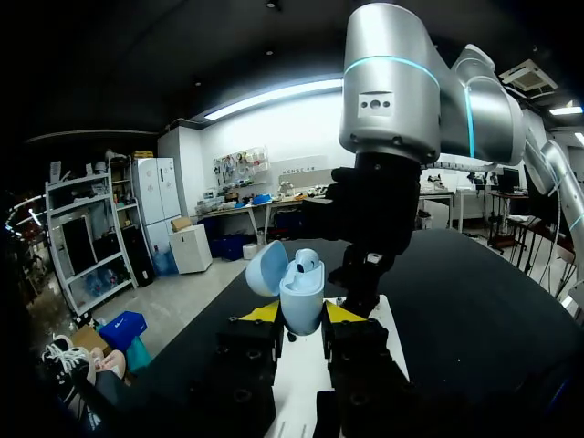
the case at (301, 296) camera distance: 3.6 inches
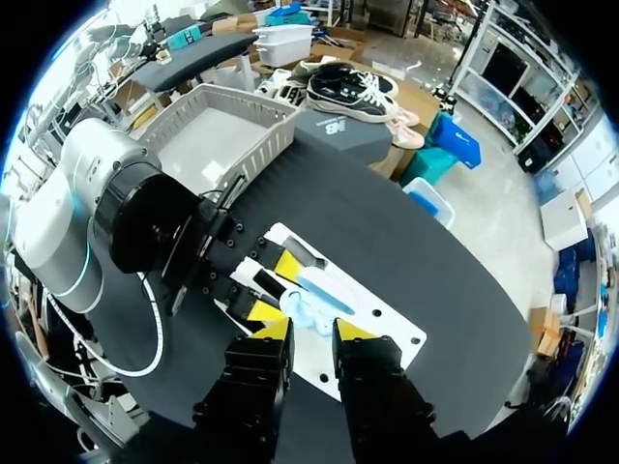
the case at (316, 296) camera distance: 5.5 inches
